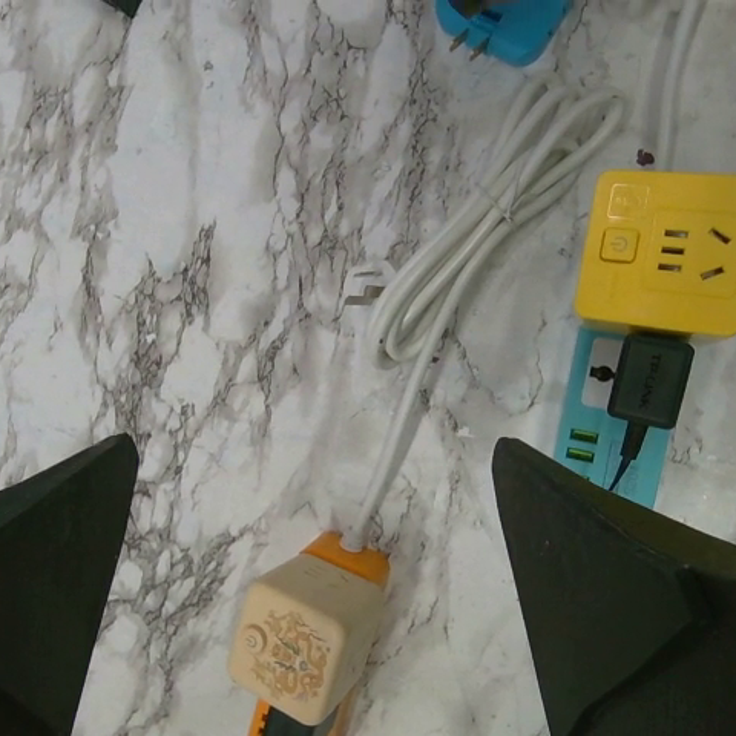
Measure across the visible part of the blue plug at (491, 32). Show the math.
True size: about 5.9 cm
Opposite edges: (446, 32), (554, 32)
Size in the image = 554 - 446 = 108 px
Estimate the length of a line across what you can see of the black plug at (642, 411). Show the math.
True size: about 5.4 cm
Opposite edges: (629, 466), (662, 335)
Size in the image = sqrt((662 - 629)^2 + (466 - 335)^2) = 135 px
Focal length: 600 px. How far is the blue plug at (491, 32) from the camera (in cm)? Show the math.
Depth = focal length * true size / size in the image = 600 * 5.9 / 108 = 32.8 cm
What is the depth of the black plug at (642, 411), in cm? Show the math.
Depth = focal length * true size / size in the image = 600 * 5.4 / 135 = 24.0 cm
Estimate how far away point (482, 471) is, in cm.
34.1
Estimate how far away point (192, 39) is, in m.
0.400
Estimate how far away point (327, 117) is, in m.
0.368
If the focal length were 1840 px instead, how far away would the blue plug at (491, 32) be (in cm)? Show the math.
Depth = focal length * true size / size in the image = 1840 * 5.9 / 108 = 100.5 cm
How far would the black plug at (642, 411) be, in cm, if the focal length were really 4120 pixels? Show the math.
Depth = focal length * true size / size in the image = 4120 * 5.4 / 135 = 164.8 cm
